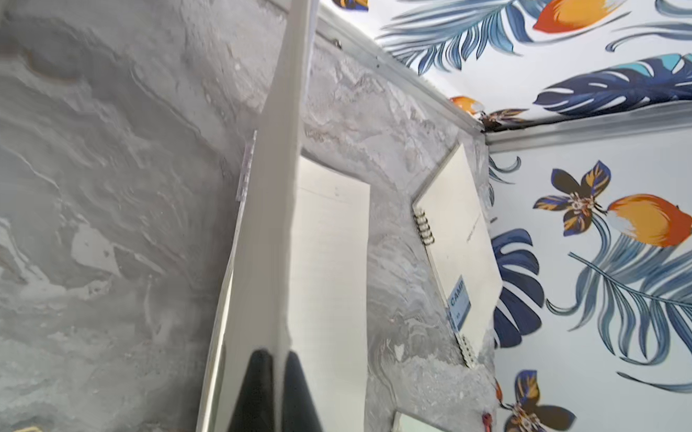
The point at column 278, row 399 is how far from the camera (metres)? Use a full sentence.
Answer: In this image, the depth of the point at column 278, row 399 is roughly 0.078 m.
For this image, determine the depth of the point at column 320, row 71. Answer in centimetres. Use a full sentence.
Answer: The camera sees the point at column 320, row 71 at a depth of 35.7 cm.
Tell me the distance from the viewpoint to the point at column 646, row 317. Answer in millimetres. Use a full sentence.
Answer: The camera is separated from the point at column 646, row 317 by 631 mm.
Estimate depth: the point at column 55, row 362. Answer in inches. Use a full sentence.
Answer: Along the camera's viewing axis, the point at column 55, row 362 is 7.0 in out.
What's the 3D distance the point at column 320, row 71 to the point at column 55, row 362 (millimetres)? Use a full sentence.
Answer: As the crow flies, the point at column 320, row 71 to the point at column 55, row 362 is 314 mm.
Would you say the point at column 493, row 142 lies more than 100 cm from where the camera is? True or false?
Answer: False.
